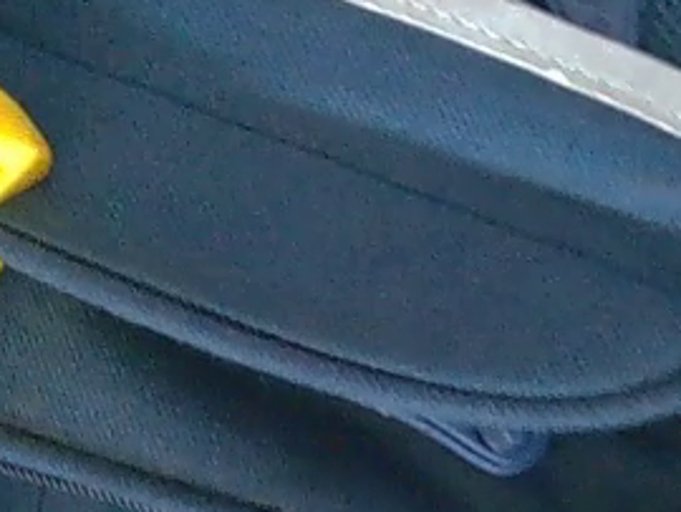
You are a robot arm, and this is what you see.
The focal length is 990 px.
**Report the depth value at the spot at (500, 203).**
14.1cm

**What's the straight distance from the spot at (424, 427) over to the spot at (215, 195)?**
4.7cm

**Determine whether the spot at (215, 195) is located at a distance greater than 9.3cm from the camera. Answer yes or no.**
Yes

